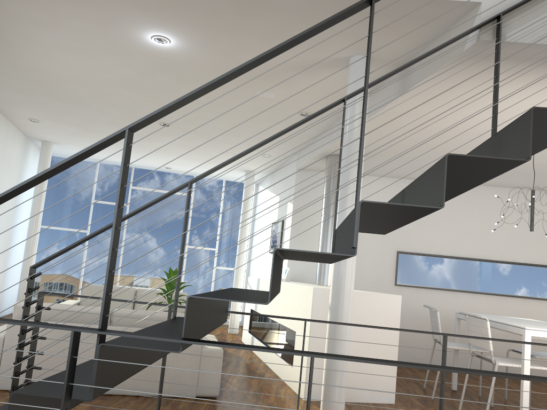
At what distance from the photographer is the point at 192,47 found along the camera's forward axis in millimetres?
3267

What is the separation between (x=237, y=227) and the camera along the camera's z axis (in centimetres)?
805

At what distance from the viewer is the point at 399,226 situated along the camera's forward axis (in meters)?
1.92

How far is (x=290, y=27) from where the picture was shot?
113 inches

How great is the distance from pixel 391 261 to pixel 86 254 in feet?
15.5

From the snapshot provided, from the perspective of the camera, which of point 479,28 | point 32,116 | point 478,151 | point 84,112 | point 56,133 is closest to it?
point 478,151

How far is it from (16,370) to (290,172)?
4.23 m

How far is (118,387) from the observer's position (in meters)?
3.20

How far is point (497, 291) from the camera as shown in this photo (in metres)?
5.59

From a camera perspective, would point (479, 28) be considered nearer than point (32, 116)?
Yes

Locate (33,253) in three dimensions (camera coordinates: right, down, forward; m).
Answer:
(-3.21, 0.48, 6.34)

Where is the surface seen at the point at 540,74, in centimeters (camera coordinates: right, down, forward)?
(153, -82, 272)

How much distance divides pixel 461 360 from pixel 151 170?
5.37 m

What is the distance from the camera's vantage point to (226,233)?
800 centimetres

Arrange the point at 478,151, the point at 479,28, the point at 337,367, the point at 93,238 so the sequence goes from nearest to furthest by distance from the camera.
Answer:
the point at 478,151 → the point at 479,28 → the point at 337,367 → the point at 93,238

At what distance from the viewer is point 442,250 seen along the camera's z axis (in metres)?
5.59

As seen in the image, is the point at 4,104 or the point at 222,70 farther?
the point at 4,104

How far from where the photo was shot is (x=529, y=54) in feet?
8.24

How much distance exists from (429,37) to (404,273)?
339cm

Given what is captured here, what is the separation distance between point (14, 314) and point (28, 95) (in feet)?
8.00

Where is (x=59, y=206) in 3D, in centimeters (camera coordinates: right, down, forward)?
(-335, -17, 742)

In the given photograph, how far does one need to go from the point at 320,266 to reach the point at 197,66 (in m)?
2.31
